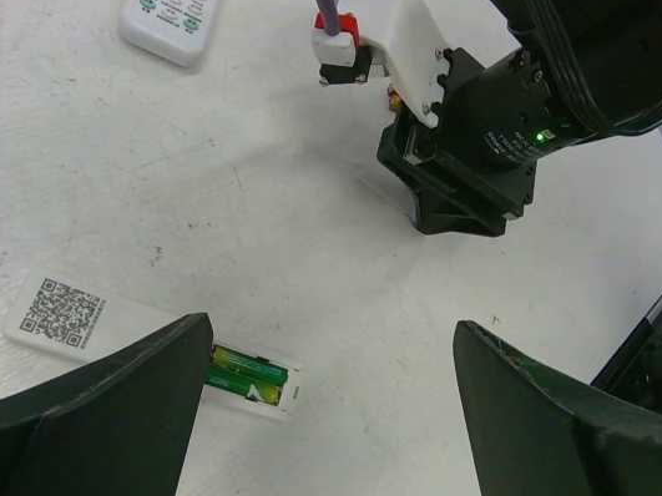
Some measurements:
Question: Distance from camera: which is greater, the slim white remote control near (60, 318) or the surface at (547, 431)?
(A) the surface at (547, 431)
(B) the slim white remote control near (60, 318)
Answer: B

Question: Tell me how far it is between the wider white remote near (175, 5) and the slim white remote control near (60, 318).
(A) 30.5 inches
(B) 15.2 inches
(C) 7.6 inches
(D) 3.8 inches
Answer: C

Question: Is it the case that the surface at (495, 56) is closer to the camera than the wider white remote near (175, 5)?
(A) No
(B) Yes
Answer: A

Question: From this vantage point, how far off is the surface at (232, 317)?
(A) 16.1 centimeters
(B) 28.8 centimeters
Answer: B

